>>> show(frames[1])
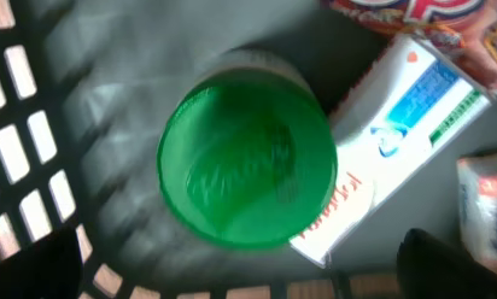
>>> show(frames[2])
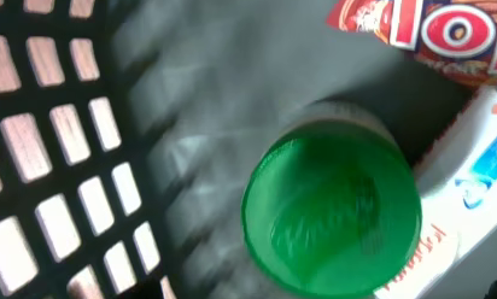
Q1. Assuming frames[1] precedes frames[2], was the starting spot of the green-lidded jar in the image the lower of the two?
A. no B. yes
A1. A

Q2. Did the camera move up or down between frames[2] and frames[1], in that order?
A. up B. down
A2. B

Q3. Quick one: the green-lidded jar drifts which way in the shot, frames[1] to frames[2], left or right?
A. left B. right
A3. B

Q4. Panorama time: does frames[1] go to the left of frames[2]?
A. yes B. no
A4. B

